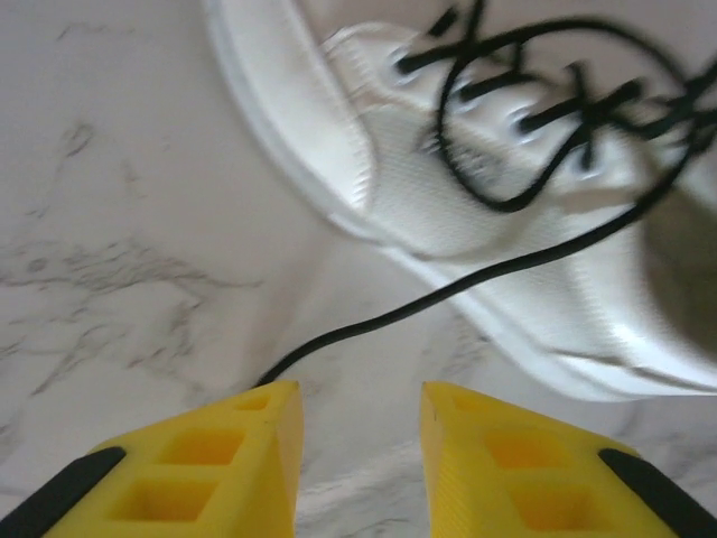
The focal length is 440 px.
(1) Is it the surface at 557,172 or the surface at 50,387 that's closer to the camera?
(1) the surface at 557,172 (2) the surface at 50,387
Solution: 1
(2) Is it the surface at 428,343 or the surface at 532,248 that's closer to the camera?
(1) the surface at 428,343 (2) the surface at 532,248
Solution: 2
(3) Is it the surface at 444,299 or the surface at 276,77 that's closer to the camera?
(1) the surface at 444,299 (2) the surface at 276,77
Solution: 2
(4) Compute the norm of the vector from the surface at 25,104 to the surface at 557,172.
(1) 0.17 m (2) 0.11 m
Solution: 1
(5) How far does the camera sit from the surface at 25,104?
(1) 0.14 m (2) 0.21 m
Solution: 1
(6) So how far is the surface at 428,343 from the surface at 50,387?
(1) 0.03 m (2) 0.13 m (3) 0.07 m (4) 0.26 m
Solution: 2
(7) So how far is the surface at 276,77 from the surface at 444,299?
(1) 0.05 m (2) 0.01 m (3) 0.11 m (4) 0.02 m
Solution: 3
